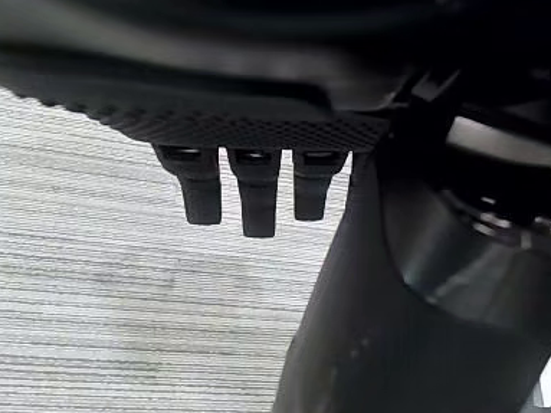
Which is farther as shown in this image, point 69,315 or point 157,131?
point 69,315

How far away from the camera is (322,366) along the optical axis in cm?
6.1

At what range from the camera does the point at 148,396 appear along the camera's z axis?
0.495 metres

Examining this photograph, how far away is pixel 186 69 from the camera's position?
0.191ft

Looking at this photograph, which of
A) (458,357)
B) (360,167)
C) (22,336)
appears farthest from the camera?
(22,336)

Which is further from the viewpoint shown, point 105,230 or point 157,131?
point 105,230

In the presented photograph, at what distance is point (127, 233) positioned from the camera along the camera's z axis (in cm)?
58.1

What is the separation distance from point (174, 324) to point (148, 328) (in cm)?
3.0

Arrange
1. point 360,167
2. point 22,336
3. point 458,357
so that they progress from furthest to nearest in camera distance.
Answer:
point 22,336
point 360,167
point 458,357

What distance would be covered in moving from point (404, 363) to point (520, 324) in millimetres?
15

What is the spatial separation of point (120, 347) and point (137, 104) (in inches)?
20.02

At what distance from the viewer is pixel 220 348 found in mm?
529

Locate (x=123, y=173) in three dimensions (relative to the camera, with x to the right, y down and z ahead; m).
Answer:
(-0.208, -0.043, 0.618)

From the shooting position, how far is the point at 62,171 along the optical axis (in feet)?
1.986

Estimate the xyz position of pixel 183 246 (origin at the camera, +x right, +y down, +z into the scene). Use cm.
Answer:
(-12.1, 5.5, 58.3)

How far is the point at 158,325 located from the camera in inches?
20.97

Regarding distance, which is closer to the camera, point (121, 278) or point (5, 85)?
point (5, 85)

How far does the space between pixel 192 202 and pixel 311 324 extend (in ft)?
0.340

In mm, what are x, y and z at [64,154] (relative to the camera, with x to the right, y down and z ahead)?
(-284, -68, 618)

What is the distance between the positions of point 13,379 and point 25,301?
86mm

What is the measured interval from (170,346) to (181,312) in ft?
0.135

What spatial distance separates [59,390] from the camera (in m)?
0.488

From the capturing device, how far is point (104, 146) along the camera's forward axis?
0.634 m
